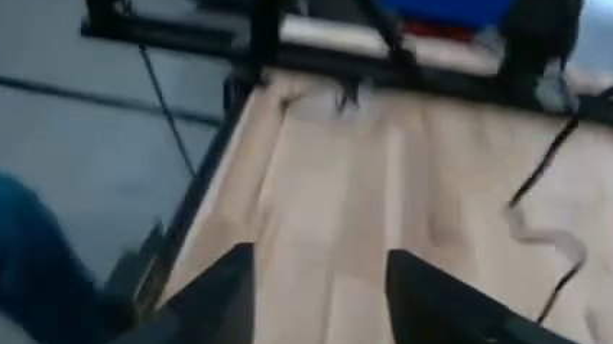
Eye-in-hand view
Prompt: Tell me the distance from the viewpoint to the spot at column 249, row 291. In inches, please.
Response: Measured from the camera, the spot at column 249, row 291 is 3.6 in away.

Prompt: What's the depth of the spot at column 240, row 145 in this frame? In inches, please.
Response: The spot at column 240, row 145 appears at a camera distance of 21.4 in.

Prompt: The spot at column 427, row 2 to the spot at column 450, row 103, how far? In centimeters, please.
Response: The spot at column 427, row 2 and the spot at column 450, row 103 sit about 147.5 cm from each other.

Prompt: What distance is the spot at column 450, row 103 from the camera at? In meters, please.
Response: The spot at column 450, row 103 lies at roughly 0.673 m from the camera.

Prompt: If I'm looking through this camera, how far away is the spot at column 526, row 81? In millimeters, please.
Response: In this image, the depth of the spot at column 526, row 81 is roughly 660 mm.

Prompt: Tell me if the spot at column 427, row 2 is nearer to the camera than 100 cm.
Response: No

